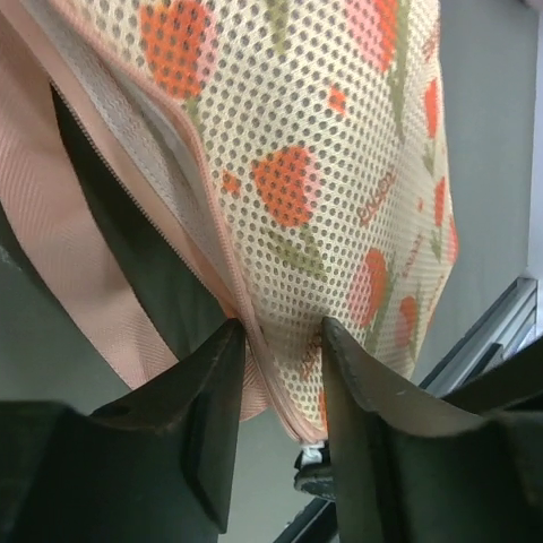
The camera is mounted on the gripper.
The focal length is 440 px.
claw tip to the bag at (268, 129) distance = 6.5 centimetres.
